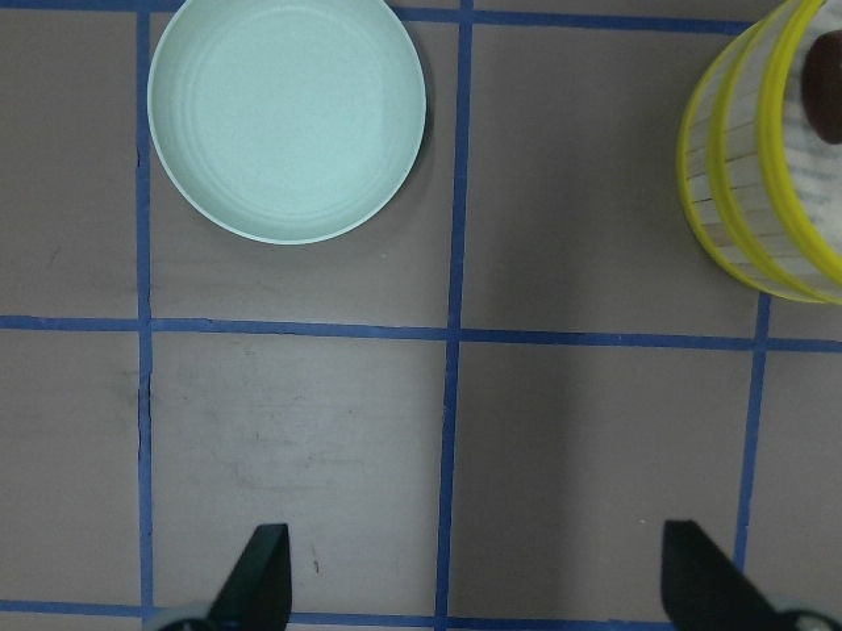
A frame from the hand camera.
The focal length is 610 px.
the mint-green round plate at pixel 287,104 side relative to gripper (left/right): left
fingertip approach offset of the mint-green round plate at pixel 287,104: 32 centimeters
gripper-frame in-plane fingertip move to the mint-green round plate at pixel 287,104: 12 centimeters to the left and 19 centimeters up
